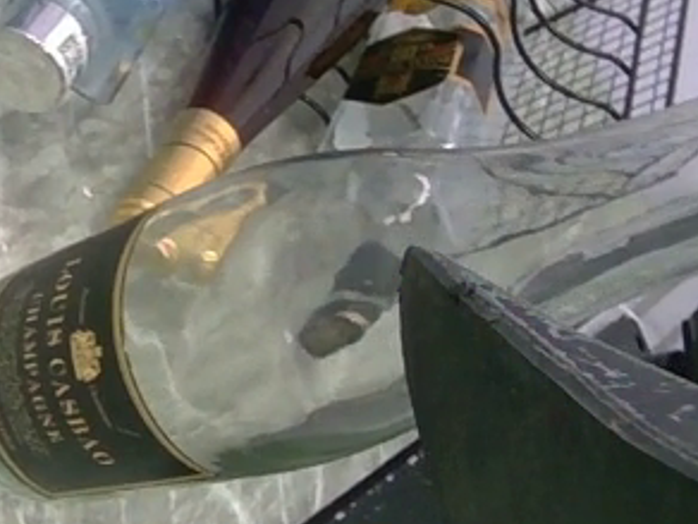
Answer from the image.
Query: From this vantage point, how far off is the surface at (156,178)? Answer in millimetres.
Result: 387 millimetres.
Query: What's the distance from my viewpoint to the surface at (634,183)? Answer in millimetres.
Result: 212 millimetres.
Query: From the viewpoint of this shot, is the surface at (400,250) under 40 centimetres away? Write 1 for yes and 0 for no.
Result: 1
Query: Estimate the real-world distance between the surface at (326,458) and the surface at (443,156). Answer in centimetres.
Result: 8.5 centimetres.
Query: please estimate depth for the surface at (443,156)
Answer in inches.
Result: 9.5 inches.
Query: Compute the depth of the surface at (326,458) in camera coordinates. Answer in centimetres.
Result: 27.4 centimetres.
